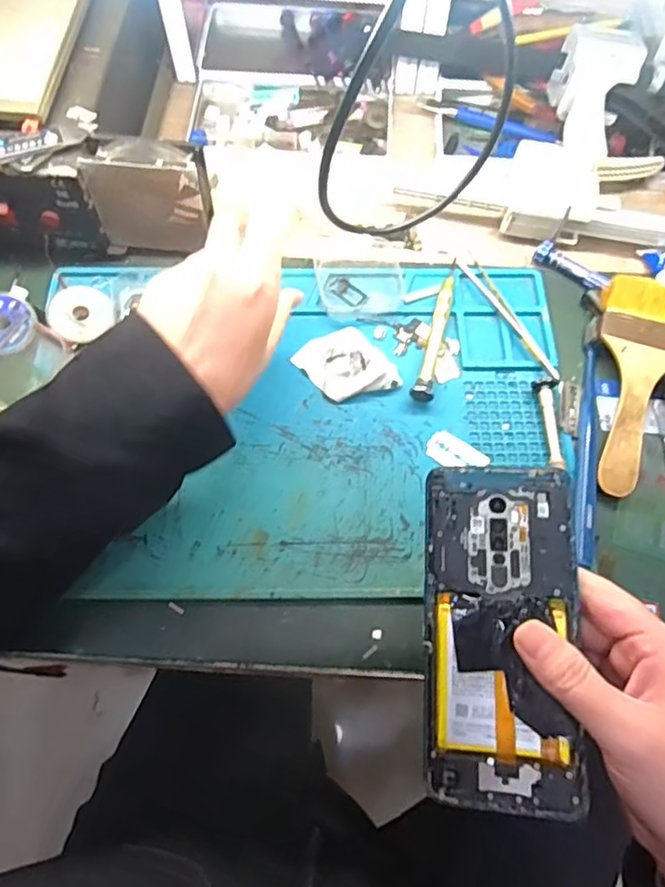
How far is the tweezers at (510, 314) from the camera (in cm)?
45.8
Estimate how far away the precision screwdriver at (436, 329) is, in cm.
44.9
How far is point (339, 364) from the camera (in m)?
0.425
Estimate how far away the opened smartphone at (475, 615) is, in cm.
29.9
